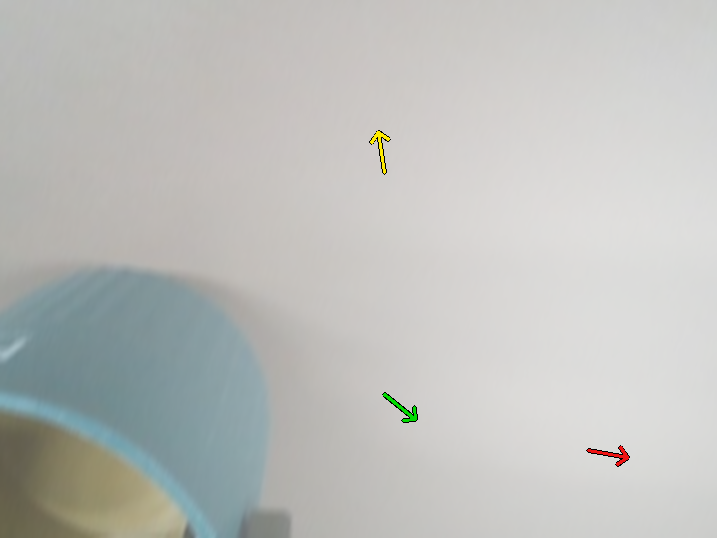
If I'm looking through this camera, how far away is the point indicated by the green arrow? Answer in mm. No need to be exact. 245 millimeters.
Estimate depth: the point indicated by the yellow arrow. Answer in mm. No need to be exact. It's about 230 millimeters away.
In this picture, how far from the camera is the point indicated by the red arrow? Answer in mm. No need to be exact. Maybe 250 millimeters.
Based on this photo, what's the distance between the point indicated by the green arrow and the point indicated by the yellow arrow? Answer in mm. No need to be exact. Estimated: 80 millimeters.
